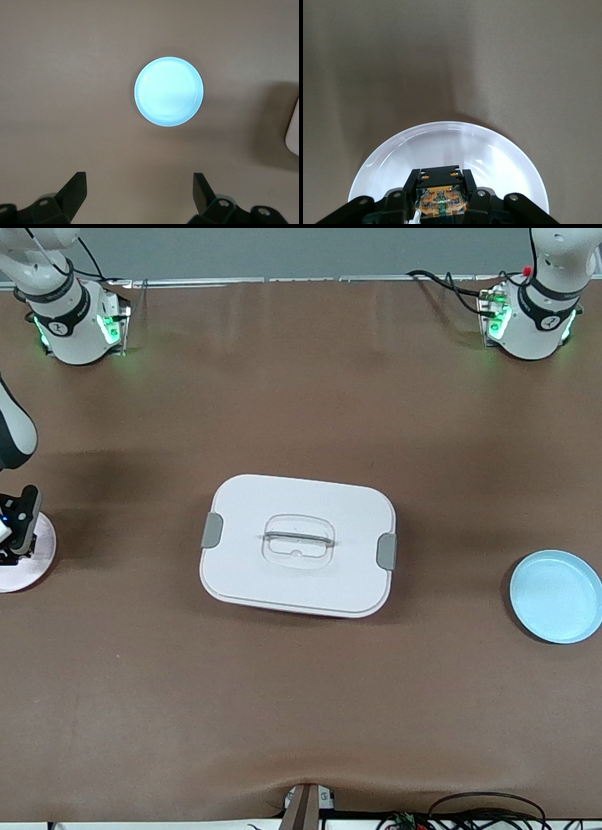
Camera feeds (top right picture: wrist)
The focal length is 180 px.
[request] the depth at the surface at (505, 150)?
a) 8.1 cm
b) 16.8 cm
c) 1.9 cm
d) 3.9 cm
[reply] b) 16.8 cm
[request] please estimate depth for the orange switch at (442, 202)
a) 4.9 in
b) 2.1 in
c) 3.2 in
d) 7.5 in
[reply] a) 4.9 in
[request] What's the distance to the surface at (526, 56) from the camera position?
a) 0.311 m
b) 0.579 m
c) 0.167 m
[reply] c) 0.167 m
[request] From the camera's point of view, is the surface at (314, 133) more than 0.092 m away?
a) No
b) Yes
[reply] b) Yes
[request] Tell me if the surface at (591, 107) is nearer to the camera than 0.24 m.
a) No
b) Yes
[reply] b) Yes
